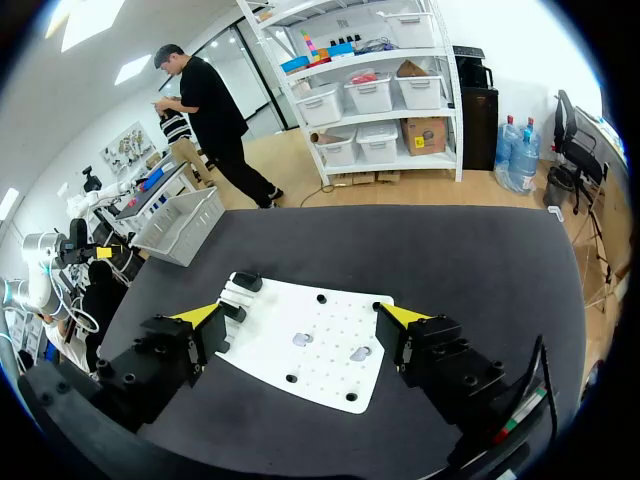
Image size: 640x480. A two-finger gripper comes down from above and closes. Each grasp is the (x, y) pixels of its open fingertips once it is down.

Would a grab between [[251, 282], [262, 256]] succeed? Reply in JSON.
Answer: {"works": false, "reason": "finger_hits_object"}

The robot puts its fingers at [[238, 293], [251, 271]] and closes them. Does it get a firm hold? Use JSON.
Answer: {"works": true}

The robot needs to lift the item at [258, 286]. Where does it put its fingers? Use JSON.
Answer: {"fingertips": [[243, 298], [258, 270]]}

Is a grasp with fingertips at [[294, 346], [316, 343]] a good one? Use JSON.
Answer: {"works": true}

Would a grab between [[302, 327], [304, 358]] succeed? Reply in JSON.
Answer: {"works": true}

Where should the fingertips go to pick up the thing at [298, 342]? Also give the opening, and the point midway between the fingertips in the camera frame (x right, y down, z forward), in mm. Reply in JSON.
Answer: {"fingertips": [[287, 348], [324, 335]], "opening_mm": 54, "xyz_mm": [-3, 142, 250]}

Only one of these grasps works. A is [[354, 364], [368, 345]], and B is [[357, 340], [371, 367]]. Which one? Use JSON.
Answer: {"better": "B", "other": "slips"}

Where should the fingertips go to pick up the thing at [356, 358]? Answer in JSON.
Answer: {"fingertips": [[353, 347], [369, 362]]}

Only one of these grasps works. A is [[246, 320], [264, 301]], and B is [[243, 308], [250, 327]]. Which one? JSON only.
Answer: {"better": "B", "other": "finger_hits_object"}

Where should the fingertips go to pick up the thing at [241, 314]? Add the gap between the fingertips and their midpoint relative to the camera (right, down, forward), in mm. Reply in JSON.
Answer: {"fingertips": [[236, 327], [253, 309]], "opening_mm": 42, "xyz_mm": [-99, 135, 305]}

